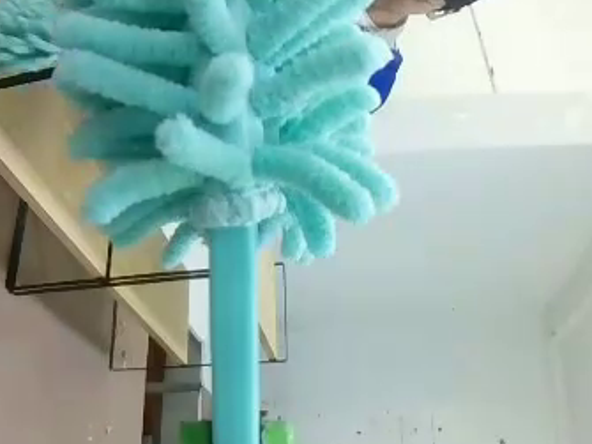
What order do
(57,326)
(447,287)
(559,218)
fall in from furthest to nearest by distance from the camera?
(447,287) > (559,218) > (57,326)

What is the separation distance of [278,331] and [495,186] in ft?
5.904

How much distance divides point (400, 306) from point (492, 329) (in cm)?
61.5

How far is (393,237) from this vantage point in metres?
3.176

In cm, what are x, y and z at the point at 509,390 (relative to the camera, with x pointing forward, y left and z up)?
(367.9, -132.1, -98.7)

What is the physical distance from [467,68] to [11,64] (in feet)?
7.313

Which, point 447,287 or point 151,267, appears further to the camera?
point 447,287

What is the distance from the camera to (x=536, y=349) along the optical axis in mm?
3746

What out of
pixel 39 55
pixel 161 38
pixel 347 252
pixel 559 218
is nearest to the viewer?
pixel 161 38

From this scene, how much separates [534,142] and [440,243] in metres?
0.835

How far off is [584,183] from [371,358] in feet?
5.871

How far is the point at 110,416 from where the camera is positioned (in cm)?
119.0

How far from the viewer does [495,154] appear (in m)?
2.555

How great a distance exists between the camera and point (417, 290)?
3.669m

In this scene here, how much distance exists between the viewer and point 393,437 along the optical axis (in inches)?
144.11

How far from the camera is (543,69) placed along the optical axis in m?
2.541

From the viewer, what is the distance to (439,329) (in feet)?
12.804

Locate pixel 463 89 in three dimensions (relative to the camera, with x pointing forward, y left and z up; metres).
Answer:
(2.617, -0.709, 0.564)

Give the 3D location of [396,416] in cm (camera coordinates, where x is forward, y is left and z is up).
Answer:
(371.3, -62.3, -115.4)

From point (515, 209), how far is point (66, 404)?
7.689 ft

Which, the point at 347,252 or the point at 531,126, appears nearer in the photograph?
the point at 531,126

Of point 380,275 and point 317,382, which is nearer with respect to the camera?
point 380,275

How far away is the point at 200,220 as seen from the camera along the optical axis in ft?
0.392
